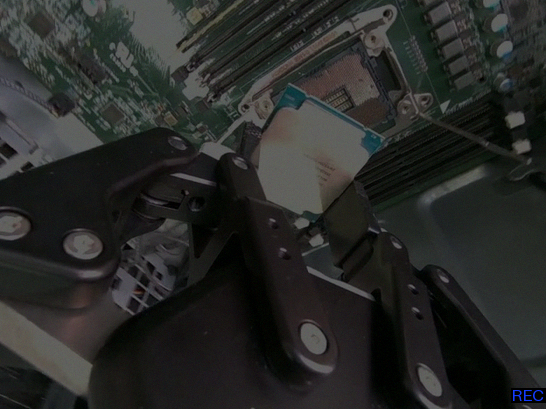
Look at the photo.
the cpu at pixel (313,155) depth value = 5.6 inches
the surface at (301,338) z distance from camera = 2.4 inches
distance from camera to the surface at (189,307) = 2.5 inches
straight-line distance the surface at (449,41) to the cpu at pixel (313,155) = 4.4 inches
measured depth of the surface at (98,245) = 2.5 inches
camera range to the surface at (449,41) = 7.2 inches
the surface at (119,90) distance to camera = 8.3 inches
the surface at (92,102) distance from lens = 8.5 inches
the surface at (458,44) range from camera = 7.2 inches
